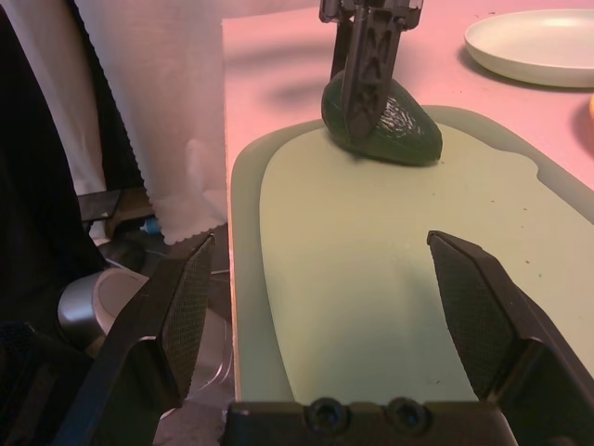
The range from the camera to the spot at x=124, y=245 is 102.9 cm.
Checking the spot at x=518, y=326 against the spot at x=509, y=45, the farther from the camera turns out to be the spot at x=509, y=45.
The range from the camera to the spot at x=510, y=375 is 8.0 cm.
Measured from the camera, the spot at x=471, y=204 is 21.0 cm away.
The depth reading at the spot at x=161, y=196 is 99.2 cm.
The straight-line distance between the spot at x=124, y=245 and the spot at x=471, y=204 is 100.5 cm.
